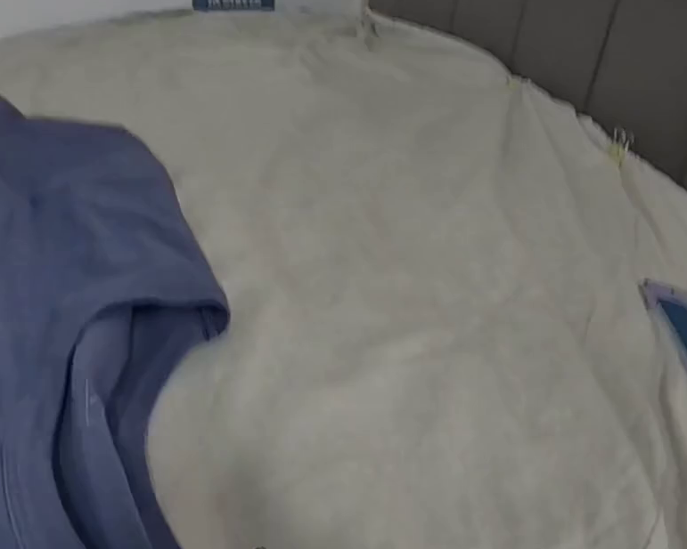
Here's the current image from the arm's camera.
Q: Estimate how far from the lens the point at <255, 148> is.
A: Close to 39.7cm.
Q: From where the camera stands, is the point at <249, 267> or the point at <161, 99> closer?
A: The point at <249, 267>, I think.
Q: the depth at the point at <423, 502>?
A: Around 18.8cm.
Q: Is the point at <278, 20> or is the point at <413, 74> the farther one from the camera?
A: The more distant is the point at <278, 20>.
